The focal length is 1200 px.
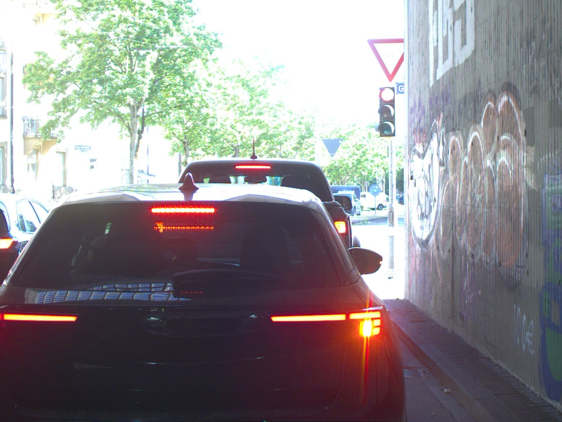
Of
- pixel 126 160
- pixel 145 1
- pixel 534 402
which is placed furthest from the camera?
pixel 126 160

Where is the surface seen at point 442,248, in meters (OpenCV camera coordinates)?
(1.79, 0.42, 13.35)

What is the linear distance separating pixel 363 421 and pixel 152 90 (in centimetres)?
4972

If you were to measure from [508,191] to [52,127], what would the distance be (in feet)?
168

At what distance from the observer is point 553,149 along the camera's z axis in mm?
8058

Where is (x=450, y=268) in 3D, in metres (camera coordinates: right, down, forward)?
(1.78, 0.60, 12.67)

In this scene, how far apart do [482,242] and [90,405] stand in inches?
273

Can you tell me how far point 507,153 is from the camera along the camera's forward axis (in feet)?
31.4

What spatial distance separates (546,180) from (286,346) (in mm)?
4377

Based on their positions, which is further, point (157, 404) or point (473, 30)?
point (473, 30)

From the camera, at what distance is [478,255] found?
11036 mm

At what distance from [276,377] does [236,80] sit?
6553cm

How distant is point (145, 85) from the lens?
177ft

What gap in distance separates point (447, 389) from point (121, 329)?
5.54 m

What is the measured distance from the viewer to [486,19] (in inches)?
416

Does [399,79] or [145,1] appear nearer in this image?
[399,79]

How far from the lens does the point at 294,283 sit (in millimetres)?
4537

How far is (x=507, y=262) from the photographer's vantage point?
9.81 metres

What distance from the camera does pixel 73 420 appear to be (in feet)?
13.8

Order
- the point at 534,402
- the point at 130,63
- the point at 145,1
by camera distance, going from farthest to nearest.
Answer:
the point at 130,63, the point at 145,1, the point at 534,402

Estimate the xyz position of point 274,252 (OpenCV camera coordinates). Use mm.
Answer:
(-25, 158, 4662)

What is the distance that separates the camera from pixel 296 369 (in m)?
4.33

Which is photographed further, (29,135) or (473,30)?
(29,135)
